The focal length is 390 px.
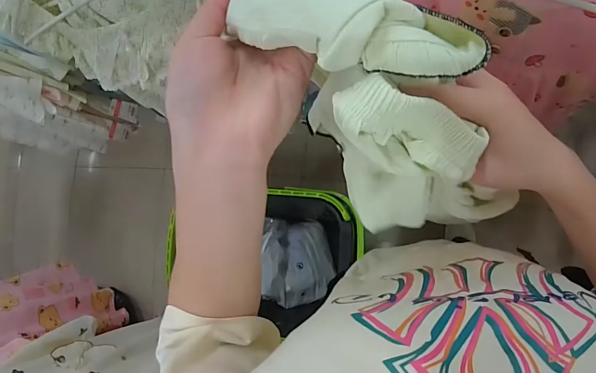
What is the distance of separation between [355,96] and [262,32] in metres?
0.055

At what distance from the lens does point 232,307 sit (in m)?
0.257

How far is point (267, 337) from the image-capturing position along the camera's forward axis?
0.305m

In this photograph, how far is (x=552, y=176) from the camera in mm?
223

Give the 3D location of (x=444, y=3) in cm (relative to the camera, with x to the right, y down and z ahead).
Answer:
(13.6, -19.1, 34.1)

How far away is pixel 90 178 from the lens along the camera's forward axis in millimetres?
1738

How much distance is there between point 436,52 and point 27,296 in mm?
1065

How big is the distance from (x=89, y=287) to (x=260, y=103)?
1062 millimetres

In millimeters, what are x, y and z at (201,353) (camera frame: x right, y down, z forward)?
(-72, 114, 251)

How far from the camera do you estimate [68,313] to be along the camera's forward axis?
0.858 m

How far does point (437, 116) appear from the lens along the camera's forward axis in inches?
7.04

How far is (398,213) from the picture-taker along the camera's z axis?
262mm

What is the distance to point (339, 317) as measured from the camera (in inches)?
8.85

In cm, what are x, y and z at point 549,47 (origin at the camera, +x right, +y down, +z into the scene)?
(26.2, -16.6, 34.1)

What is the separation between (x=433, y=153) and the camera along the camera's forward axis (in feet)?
0.626
